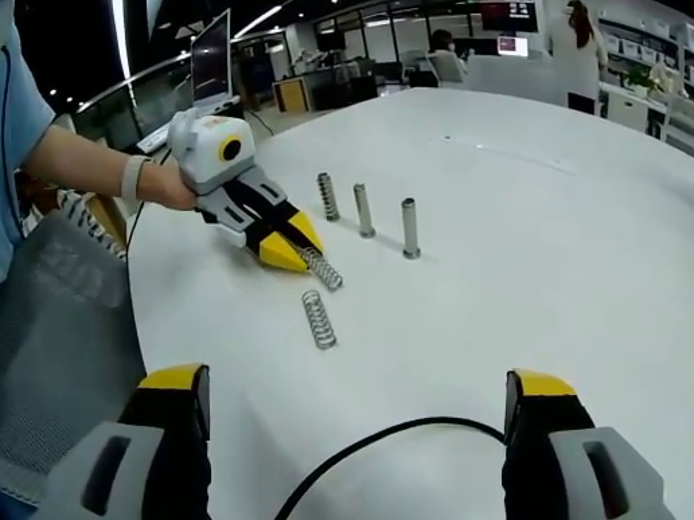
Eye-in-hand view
From the viewpoint of this photo, the loose spring @ x=323, y=268 is 26.0 cm away.
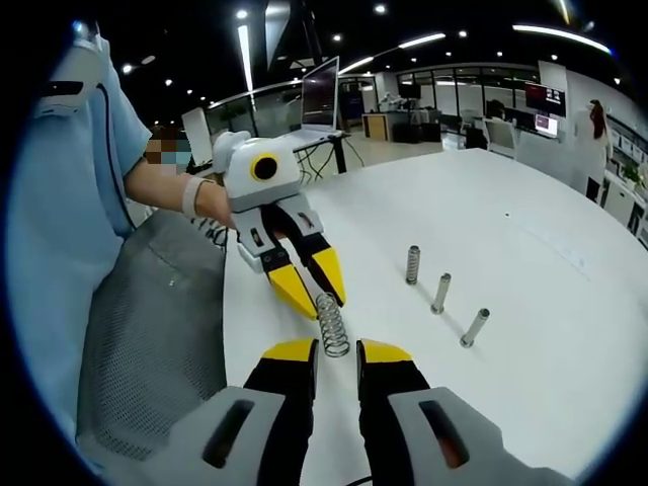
From the viewpoint of this photo, the laptop @ x=318, y=96 is 58.6 cm away.
